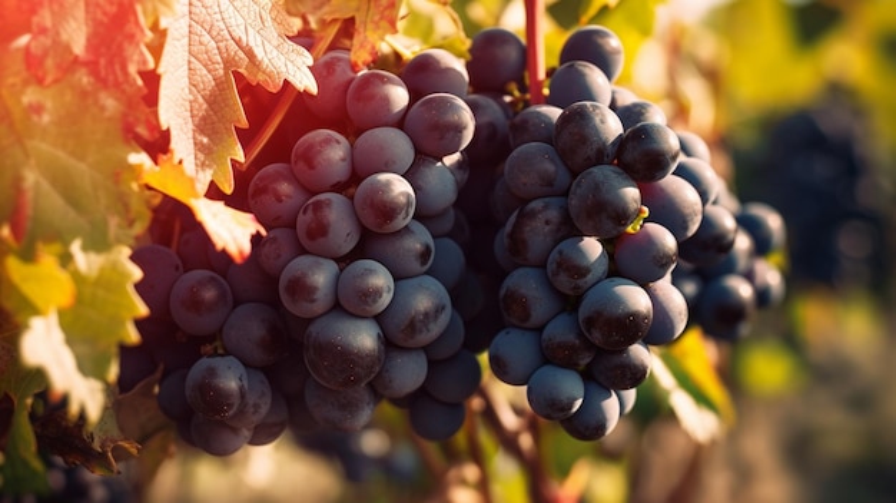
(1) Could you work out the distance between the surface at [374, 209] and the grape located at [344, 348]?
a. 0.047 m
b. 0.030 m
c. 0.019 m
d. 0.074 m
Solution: b
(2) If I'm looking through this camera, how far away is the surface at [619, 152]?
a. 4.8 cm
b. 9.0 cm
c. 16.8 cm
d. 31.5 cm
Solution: d
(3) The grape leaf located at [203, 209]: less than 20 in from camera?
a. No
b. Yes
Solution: b
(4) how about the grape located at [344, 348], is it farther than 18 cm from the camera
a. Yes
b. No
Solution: a
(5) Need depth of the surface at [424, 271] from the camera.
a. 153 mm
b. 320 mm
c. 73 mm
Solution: b
